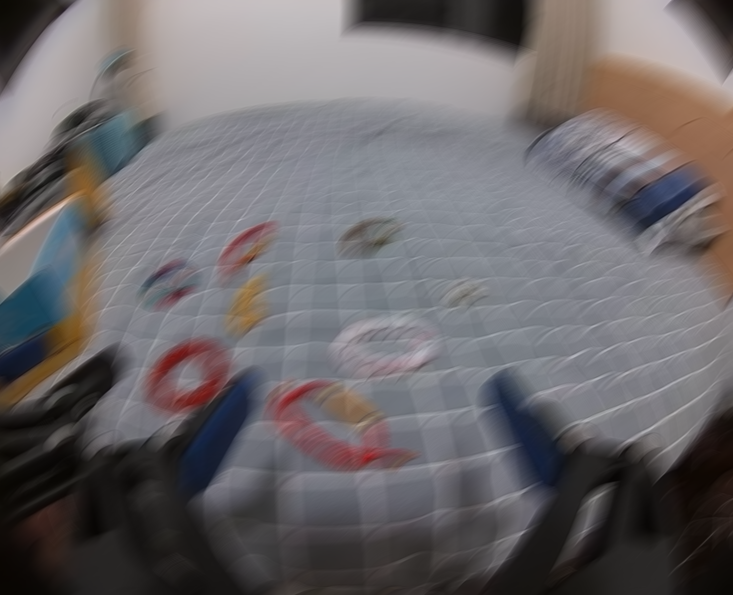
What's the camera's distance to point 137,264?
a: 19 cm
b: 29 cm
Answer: b
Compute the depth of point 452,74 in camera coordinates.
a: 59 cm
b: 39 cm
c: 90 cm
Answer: c
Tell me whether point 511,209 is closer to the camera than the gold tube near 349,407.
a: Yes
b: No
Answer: b
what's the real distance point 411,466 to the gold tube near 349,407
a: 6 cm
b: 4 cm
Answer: a
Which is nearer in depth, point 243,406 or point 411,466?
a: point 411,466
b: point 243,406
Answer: b
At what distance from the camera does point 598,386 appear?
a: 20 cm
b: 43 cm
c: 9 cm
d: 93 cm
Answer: a
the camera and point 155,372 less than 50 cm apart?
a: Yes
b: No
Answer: a
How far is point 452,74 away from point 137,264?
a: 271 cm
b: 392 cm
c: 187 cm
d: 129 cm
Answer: d
